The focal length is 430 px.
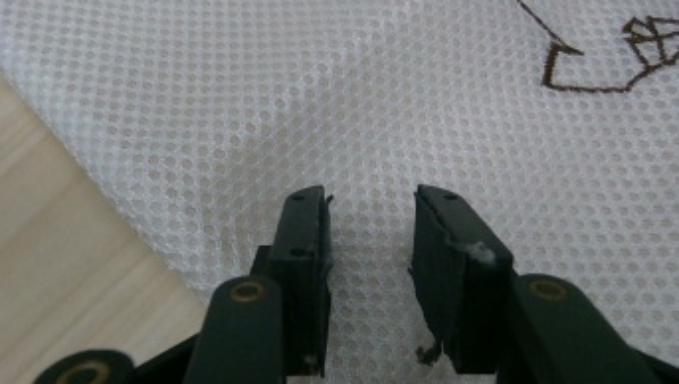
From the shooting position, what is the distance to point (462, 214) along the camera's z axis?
8.5 centimetres

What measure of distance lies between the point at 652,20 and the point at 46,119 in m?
0.21

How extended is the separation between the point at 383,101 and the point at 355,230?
0.05m

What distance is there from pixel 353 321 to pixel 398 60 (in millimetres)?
90

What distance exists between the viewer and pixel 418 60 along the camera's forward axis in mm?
147

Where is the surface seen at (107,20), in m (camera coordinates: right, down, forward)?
(-0.082, -0.060, 0.150)

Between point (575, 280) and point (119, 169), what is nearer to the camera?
point (575, 280)

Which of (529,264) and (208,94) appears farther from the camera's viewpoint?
(208,94)

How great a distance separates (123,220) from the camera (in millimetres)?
130

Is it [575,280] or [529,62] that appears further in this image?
[529,62]

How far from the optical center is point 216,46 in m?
0.15

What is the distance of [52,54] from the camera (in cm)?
14.3

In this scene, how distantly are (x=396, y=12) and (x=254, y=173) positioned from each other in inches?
3.12

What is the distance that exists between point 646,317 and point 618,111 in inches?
2.92

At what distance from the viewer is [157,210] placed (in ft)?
0.40

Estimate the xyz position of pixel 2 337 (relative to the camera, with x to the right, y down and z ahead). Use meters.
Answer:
(-0.096, 0.041, 0.120)

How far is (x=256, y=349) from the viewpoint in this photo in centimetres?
5.8

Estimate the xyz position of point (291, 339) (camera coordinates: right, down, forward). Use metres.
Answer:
(-0.008, 0.025, 0.073)

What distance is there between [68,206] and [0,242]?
2.2cm

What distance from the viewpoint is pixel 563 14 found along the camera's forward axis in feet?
0.51

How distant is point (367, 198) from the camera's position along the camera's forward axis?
0.11 meters

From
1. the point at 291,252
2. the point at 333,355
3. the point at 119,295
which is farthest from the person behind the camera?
the point at 119,295

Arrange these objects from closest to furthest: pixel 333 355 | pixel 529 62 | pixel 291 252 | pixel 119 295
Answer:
pixel 291 252 < pixel 333 355 < pixel 119 295 < pixel 529 62
